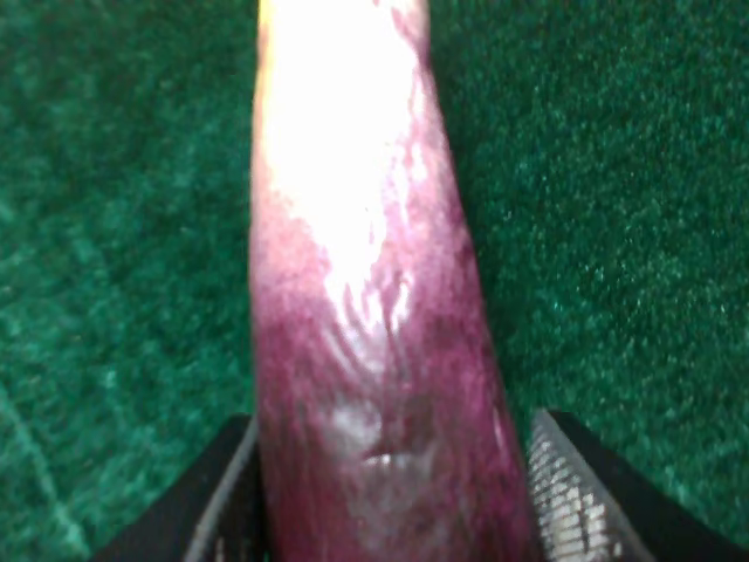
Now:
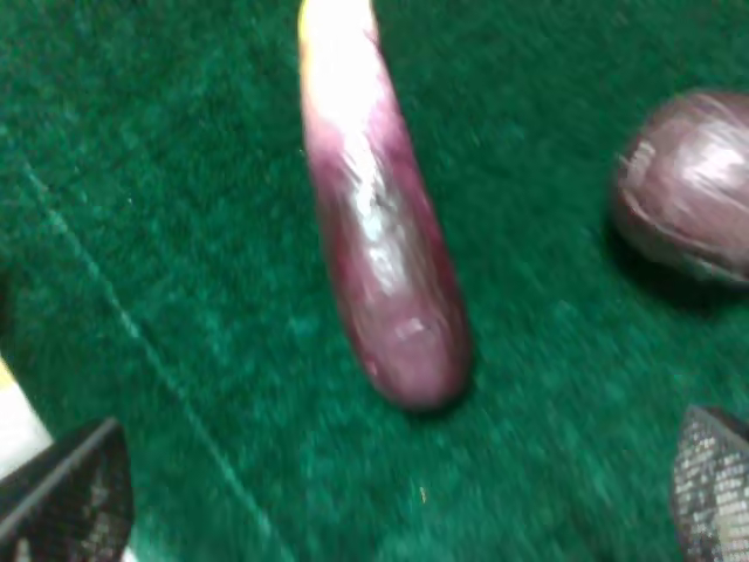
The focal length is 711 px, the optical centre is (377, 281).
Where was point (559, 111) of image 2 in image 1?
[745, 237]
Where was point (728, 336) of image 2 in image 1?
out of view
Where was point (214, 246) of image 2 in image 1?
[193, 412]
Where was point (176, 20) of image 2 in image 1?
[154, 80]
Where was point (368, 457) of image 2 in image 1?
out of view
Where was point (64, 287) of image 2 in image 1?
out of view
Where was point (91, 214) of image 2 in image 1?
[24, 354]
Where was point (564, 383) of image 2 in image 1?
out of view
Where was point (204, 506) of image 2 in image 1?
out of view
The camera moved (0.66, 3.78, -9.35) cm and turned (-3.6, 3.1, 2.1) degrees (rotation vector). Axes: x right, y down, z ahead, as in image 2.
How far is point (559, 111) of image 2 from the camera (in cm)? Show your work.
Match in image 1: (745, 237)
Lens distortion: small
With the camera's turn undone = (745, 237) rotated by (3.6, -3.1, -2.1) degrees = (697, 181)
Disparity in x = 697 − 559 = 138 px
Pixels from centre = 697 − 377 = 320 px
Depth = (focal length × move right − pixels from centre × move ahead) ÷ disparity = (711 × 0.66 − 320 × (-9.35)) ÷ 138 = (469.26 − (-2992)) ÷ 138 = 3461.26 ÷ 138 = 25.1 cm
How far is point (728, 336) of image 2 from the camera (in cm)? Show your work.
Match in image 1: out of view, so can't triangulate
Depth by eye ≈ 25.3 cm
